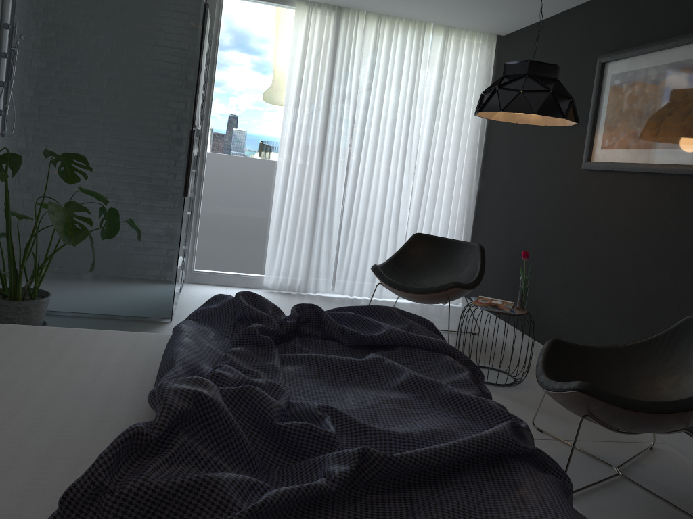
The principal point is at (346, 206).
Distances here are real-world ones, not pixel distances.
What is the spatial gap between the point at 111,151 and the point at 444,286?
2.36 metres

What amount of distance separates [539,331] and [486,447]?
3064mm

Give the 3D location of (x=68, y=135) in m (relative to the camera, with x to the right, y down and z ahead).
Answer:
(-1.72, -0.44, 3.70)

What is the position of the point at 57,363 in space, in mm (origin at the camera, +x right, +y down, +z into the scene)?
(-907, 495, 1873)

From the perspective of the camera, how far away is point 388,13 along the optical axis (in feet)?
16.5

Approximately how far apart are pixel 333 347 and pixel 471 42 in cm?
395

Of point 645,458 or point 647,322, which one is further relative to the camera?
point 647,322

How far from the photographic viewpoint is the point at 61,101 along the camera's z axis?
3679 millimetres

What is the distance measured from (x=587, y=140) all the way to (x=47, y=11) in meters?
3.44

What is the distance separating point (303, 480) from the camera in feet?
4.09

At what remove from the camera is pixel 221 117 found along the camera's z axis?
16.7 ft

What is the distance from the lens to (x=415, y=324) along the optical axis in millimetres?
2197

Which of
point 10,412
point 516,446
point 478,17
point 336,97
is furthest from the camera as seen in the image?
point 336,97

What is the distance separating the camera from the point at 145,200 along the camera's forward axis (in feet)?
12.6

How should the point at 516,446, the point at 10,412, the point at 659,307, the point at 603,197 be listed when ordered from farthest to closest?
the point at 603,197 → the point at 659,307 → the point at 10,412 → the point at 516,446

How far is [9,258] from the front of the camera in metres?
3.03

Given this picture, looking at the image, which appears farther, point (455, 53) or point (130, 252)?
point (455, 53)

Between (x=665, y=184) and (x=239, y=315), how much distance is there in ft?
7.84

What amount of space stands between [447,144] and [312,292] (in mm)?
1795

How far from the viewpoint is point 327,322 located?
211 centimetres

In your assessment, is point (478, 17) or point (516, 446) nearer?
point (516, 446)

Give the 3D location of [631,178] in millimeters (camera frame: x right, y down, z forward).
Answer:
(1637, -162, 3439)

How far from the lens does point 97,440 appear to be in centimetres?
143
